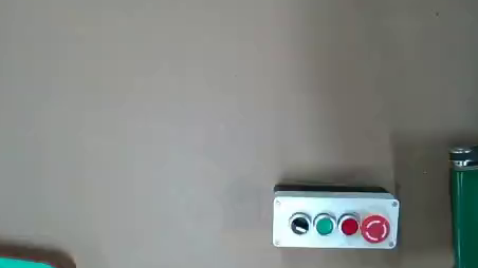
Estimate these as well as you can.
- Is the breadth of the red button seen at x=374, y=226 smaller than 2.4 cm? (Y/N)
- N
